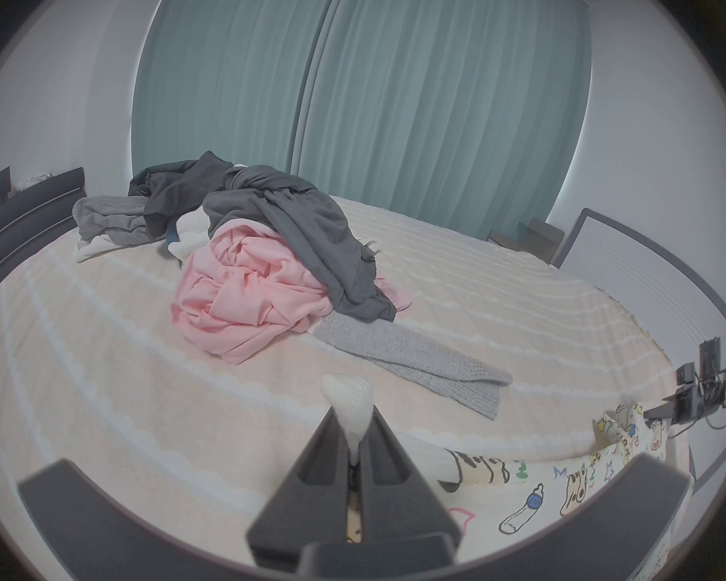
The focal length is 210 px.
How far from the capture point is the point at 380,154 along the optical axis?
106.3 cm

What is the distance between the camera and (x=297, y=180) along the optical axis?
0.819 feet

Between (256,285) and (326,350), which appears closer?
(256,285)

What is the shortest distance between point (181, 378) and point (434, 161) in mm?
1362

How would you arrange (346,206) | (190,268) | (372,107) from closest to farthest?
(190,268), (346,206), (372,107)

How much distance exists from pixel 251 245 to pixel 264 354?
0.345ft

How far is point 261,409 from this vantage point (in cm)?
13.9

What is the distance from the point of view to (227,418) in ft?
0.404

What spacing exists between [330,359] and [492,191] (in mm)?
1441

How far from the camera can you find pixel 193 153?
3.315ft

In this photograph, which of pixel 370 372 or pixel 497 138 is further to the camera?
pixel 497 138

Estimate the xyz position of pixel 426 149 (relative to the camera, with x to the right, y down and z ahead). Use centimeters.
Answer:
(36.7, -79.8, 103.5)

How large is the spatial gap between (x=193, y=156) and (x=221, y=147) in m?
0.260

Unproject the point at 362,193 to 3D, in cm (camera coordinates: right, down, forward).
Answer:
(-0.1, -58.3, 119.3)

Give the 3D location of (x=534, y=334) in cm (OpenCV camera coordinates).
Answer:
(34.1, 8.5, 34.2)

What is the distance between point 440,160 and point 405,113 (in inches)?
12.94

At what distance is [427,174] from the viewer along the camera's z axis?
1.109 m

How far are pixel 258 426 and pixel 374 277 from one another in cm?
25.3

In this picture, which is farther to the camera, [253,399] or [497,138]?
[497,138]

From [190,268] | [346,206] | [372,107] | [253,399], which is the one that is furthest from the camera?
[372,107]

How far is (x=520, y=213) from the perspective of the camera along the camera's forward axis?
1255mm

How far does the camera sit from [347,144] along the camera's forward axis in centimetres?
104.2

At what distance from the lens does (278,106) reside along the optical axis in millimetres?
904
